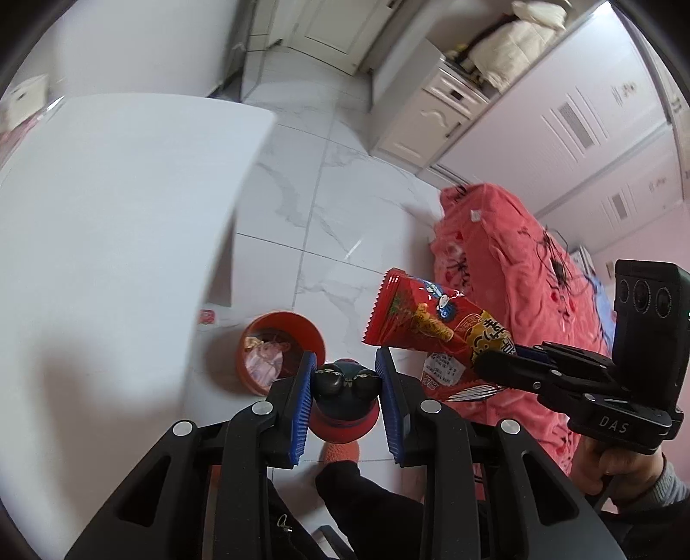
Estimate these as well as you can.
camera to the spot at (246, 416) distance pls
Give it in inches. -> 2.9 in or so.
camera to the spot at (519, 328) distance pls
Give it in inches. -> 26.7 in or so.
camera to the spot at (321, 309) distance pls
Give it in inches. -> 38.3 in or so.
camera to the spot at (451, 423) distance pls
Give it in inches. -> 2.7 in or so.
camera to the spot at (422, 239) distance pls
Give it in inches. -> 52.5 in or so.
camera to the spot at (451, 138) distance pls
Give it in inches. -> 47.5 in or so.
